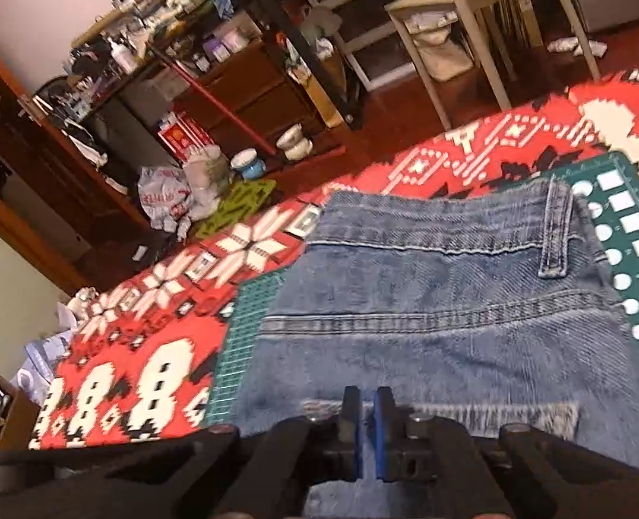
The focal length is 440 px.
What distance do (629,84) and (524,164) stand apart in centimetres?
12.1

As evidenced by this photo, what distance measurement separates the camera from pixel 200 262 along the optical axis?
1.455 ft

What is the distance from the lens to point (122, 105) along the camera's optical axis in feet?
7.369

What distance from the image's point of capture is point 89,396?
410 mm

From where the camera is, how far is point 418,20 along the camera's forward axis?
1505 millimetres

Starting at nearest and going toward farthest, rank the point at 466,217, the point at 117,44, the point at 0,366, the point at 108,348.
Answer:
the point at 466,217 < the point at 108,348 < the point at 0,366 < the point at 117,44

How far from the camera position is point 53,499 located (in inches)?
2.02

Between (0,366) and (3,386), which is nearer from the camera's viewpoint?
(3,386)

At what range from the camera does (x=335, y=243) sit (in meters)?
0.250

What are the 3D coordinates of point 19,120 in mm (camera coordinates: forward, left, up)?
(2023, 1749, 824)

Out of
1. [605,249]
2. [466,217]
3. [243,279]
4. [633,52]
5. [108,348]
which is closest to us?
[605,249]

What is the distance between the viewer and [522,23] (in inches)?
51.51

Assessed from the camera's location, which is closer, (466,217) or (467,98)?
(466,217)

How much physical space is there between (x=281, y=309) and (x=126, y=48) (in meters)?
1.963

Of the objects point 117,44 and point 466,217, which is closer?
point 466,217

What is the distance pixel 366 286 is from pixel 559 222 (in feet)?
0.325

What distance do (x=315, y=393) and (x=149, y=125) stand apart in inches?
98.24

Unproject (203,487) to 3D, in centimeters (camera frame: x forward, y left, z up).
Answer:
(6.7, 2.1, -3.9)

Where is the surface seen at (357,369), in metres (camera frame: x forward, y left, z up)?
(0.196, -0.017, -0.050)

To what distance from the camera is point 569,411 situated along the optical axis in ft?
0.438

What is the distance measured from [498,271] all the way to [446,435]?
0.124m

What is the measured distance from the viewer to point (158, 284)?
0.475 metres

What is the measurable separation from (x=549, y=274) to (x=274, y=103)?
1733 millimetres
